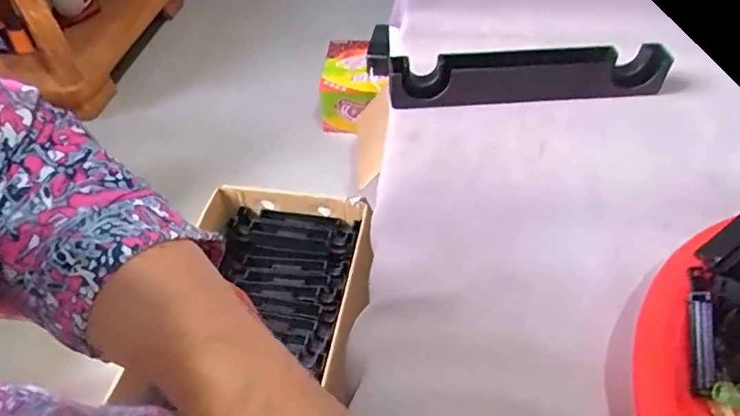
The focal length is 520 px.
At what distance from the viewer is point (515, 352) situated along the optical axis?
10.03 inches

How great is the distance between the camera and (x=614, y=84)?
0.394 meters

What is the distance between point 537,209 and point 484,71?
113mm

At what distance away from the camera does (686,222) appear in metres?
0.298

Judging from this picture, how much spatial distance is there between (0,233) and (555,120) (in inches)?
13.48

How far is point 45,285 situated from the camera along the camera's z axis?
21.8cm

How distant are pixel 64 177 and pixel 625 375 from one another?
26.6cm

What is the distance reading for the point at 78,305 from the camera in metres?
0.210

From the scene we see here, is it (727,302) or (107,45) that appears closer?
(727,302)

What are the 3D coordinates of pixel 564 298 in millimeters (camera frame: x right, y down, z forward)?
(98, 46, 265)

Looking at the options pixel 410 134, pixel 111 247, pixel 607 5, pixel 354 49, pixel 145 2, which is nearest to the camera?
pixel 111 247

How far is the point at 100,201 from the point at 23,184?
33 mm

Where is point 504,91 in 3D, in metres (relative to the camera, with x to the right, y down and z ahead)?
(0.098, -0.085, 0.383)

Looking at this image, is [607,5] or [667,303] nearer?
[667,303]

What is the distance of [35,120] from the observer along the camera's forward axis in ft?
0.802

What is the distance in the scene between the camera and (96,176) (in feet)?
0.797

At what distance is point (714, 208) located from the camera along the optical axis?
31.1 cm

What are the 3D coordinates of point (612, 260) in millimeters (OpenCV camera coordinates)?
(129, 28, 279)

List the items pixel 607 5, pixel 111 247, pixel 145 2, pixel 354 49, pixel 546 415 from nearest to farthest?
pixel 111 247 < pixel 546 415 < pixel 607 5 < pixel 354 49 < pixel 145 2

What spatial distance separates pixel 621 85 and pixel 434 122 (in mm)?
148

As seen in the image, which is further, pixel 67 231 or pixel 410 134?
pixel 410 134

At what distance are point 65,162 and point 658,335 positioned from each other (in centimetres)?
28.2

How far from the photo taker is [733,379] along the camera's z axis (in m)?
0.219
